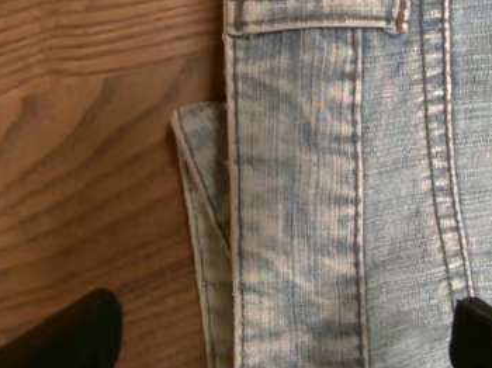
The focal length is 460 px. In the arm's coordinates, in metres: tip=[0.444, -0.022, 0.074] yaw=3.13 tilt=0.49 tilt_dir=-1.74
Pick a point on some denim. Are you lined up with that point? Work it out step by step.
Denim: at (467, 139)
Going straight down, the gripper lands at: (273, 267)
Gap right in the image ≈ 0.062 m
Gap up in the image ≈ 0.041 m
Image right, in the arm's axes = (cos(yaw), sin(yaw)) = (cos(3.13), sin(3.13)) = (-1.000, 0.012)
Image up, in the arm's axes = (-sin(yaw), cos(yaw)) = (-0.012, -1.000)
Move = gap right * image right + gap up * image up = 0.062 * (-1.000, 0.012) + 0.041 * (-0.012, -1.000) = (-0.062, -0.040) m
New position = tip + move = (0.444, -0.022) + (-0.062, -0.040) = (0.382, -0.062) m
Length of the move = sqrt((-0.062)^2 + (-0.040)^2) = 0.074 m
Lined up (within 0.02 m)? 0.074 >= 0.02, so no
